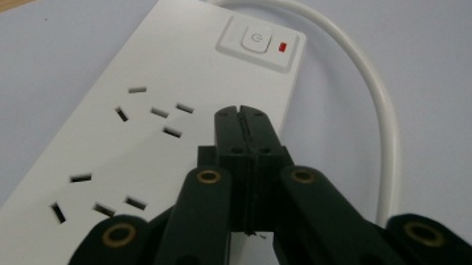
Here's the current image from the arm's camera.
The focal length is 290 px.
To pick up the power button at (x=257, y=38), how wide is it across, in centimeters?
About 1.3 centimeters
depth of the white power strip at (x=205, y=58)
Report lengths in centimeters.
About 14.1 centimeters
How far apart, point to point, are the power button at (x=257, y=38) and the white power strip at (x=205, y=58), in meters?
About 0.029 meters
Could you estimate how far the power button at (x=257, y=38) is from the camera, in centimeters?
About 14.6 centimeters
